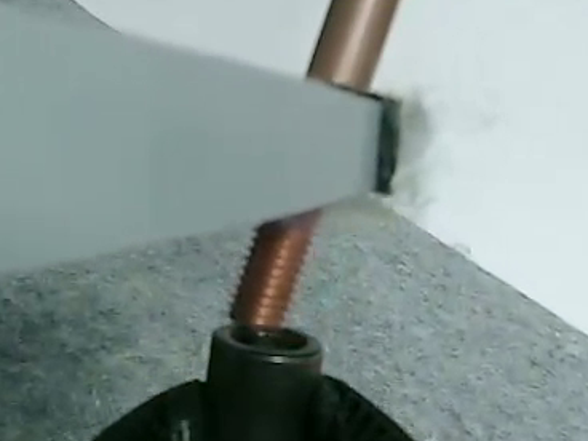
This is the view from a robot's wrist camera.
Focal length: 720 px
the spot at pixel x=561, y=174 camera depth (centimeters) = 44.4
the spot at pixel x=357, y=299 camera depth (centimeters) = 39.7
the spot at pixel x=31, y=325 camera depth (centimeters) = 29.5
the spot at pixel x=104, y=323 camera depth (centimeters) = 31.0
